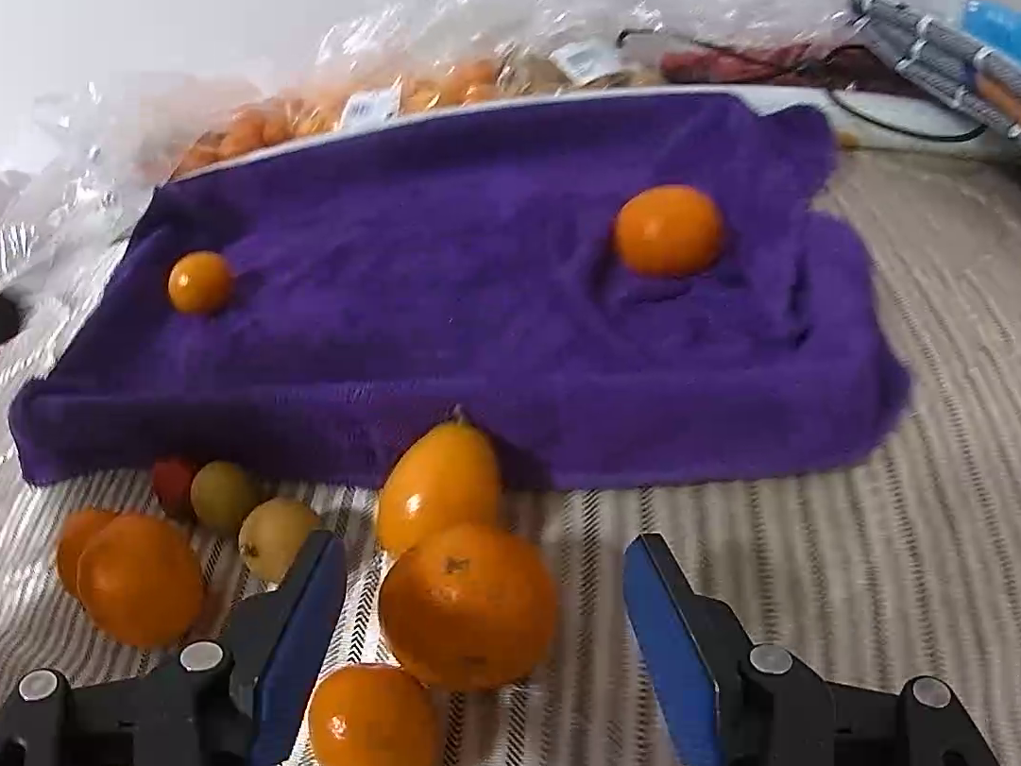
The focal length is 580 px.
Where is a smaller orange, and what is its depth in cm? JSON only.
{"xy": [375, 729], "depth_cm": 11.0}
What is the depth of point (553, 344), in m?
0.204
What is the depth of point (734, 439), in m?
0.143
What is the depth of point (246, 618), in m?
0.083
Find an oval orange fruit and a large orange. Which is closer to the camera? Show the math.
Oval orange fruit: at (439, 484), depth ≈ 14.5 cm
Large orange: at (469, 606), depth ≈ 11.4 cm
Compare the depths: 11.4 < 14.5
Closer to the camera: large orange
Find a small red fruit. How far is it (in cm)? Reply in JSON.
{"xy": [172, 484], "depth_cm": 18.7}
